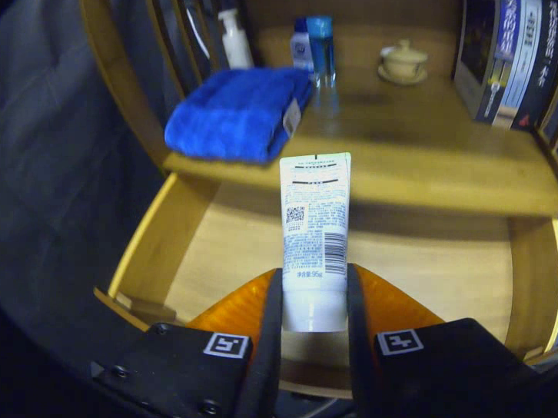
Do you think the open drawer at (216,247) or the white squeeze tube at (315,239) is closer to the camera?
The nearer one is the white squeeze tube.

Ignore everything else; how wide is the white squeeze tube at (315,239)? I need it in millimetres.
It measures about 35 millimetres.

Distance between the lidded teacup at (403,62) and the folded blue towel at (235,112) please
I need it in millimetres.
Just about 282 millimetres.

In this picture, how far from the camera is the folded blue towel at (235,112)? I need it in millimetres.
That's 284 millimetres.

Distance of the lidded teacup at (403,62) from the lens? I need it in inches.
The depth is 14.2 inches.

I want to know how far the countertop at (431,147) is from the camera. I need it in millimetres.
Estimated at 284 millimetres.

